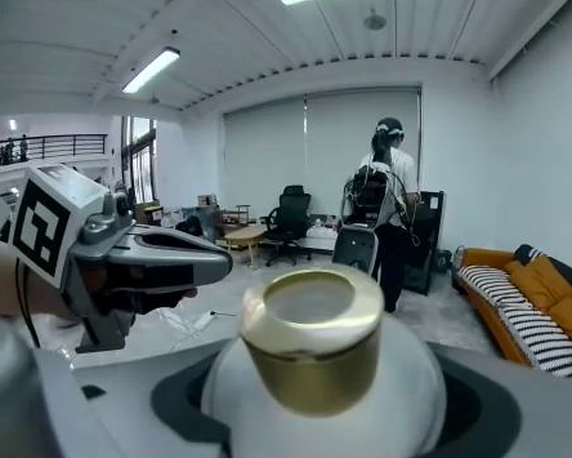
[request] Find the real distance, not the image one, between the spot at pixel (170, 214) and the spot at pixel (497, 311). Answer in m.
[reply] 5.45 m
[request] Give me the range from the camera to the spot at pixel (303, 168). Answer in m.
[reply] 3.28 m
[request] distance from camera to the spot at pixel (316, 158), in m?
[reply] 3.14 m
